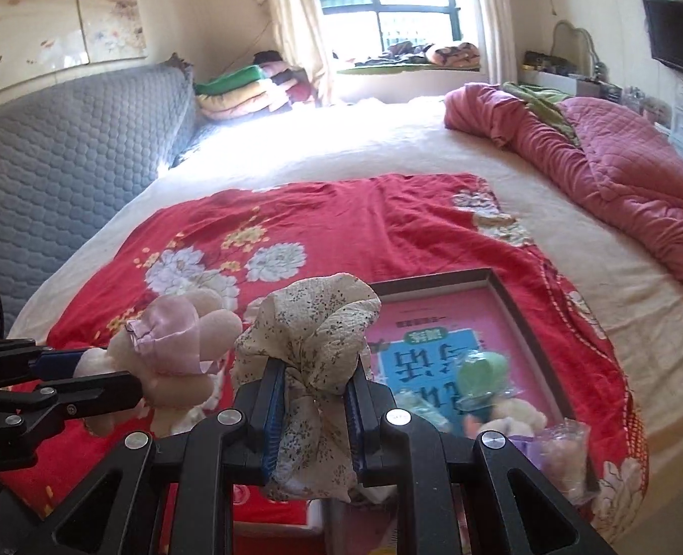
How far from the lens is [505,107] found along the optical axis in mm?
751

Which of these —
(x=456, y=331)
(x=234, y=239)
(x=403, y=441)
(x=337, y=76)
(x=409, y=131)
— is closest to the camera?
(x=403, y=441)

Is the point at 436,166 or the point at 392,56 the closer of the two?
the point at 436,166

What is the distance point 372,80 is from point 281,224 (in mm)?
2489

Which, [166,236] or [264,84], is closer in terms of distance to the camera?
[166,236]

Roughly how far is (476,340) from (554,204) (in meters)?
0.448

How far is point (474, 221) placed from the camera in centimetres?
50.2

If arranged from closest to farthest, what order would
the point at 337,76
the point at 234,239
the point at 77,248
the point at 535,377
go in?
the point at 535,377
the point at 234,239
the point at 77,248
the point at 337,76

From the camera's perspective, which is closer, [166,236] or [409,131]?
[166,236]

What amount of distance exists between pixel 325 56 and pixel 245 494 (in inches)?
107.21

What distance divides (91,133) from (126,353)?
1.149m

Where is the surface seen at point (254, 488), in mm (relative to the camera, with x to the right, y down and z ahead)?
(-51, 131, 154)

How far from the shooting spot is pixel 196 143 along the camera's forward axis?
1351mm

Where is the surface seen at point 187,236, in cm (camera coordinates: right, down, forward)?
(-32.6, -8.8, 60.0)

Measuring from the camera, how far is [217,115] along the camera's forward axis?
162.2cm

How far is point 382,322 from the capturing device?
0.354 meters

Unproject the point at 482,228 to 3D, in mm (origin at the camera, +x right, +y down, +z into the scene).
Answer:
(243, -83, 490)

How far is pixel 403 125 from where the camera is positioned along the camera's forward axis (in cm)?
111.1

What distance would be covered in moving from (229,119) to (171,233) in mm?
1368

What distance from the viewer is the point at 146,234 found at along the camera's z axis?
2.040ft

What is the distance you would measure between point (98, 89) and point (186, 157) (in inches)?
21.75

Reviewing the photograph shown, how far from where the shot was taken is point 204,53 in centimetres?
201.4

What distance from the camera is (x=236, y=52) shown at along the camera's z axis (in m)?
2.067
